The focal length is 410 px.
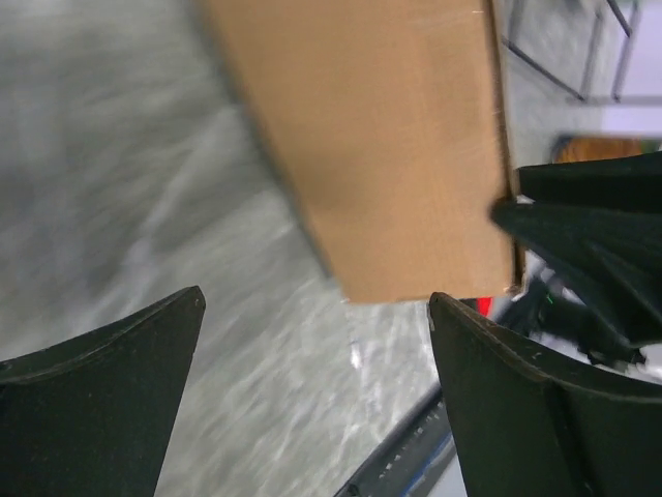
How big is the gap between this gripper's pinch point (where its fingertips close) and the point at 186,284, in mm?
77

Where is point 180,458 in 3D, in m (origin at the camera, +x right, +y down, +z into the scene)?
(-0.080, 0.111, 0.215)

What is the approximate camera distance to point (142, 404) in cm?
10.3

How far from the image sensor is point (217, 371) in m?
0.219

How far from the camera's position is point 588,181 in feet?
0.543

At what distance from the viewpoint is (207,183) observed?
0.189 m

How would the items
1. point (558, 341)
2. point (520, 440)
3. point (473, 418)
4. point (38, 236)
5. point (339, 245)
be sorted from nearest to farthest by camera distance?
point (520, 440), point (473, 418), point (38, 236), point (339, 245), point (558, 341)

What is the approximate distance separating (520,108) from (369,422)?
0.341m

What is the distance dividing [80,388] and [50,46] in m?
0.123

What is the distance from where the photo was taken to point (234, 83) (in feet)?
0.612

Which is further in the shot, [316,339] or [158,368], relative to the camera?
[316,339]

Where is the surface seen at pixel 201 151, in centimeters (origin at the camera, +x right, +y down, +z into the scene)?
(-5.8, -4.5, 18.3)

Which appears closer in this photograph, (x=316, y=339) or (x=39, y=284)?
(x=39, y=284)

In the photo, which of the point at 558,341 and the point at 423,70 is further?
the point at 558,341

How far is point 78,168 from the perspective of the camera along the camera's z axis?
151mm

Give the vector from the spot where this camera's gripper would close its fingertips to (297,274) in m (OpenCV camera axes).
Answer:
(-0.013, -0.003, 0.095)

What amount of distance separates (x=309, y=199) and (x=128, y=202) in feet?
0.280

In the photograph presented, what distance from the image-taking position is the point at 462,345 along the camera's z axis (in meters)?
0.110

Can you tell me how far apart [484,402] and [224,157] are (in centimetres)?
15.3

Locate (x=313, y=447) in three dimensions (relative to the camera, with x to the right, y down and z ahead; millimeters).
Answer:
(-12, 145, 298)

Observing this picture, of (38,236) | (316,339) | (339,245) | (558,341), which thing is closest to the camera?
(38,236)

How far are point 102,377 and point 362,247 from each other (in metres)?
0.154

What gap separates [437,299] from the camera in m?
0.138

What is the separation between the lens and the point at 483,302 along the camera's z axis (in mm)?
399

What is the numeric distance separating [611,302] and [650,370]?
1.302ft

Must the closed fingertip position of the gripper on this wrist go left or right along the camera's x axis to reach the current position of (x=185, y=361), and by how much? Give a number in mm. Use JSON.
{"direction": "left", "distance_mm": 42}

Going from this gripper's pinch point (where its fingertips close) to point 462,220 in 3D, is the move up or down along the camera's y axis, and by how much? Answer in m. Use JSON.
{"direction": "up", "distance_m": 0.032}
